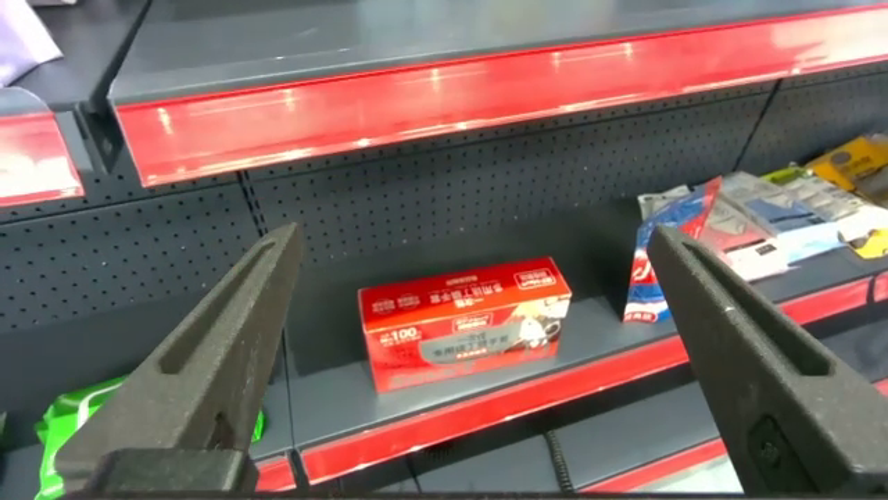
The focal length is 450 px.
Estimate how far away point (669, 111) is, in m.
0.756
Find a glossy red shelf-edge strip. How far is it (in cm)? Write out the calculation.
Pixel: (208, 134)
Endpoints: (501, 53), (511, 122)
Apparent size = sqrt((511 - 501)^2 + (122 - 53)^2) = 70 px
Physical size ≈ 4.0 cm
Distance from the camera = focal length * physical size / apparent size = 450 * 4.0 / 70 = 25.7 cm
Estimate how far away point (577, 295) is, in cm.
67.7
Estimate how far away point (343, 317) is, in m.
0.669
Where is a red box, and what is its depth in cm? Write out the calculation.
Pixel: (469, 321)
Endpoints: (367, 341), (569, 301)
Apparent size = sqrt((569 - 367)^2 + (341 - 301)^2) = 206 px
Physical size ≈ 23.8 cm
Distance from the camera = focal length * physical size / apparent size = 450 * 23.8 / 206 = 52.0 cm
